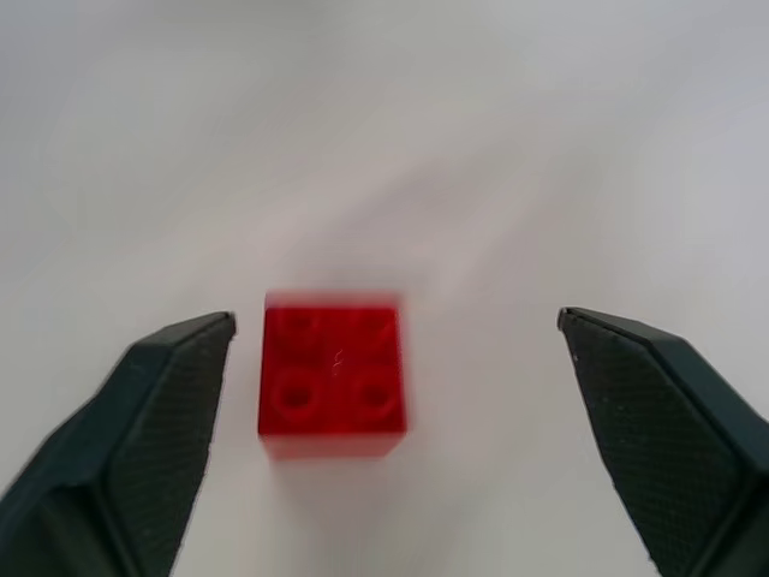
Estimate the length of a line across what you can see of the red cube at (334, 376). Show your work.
Physical size: about 3.1 cm
Edge pixels: (261, 376), (403, 376)
Size in the image = 403 - 261 = 142 px
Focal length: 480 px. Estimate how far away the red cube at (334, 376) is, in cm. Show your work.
Depth = focal length * physical size / size in the image = 480 * 3.1 / 142 = 10.5 cm
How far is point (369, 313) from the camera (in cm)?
11.1
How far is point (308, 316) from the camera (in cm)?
11.0
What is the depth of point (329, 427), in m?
0.10
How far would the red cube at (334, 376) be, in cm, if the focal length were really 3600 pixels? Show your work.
Depth = focal length * physical size / size in the image = 3600 * 3.1 / 142 = 78.6 cm
